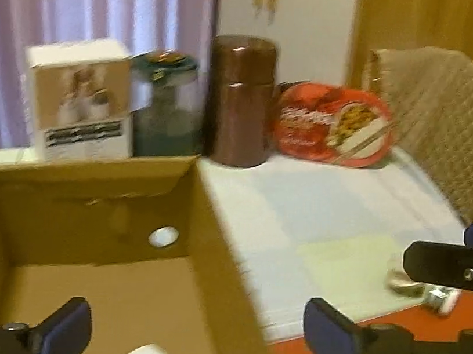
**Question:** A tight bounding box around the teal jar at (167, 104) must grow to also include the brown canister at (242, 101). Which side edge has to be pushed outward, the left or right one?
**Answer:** right

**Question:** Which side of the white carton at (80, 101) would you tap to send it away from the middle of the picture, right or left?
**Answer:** right

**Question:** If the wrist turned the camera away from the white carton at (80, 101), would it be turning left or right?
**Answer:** right

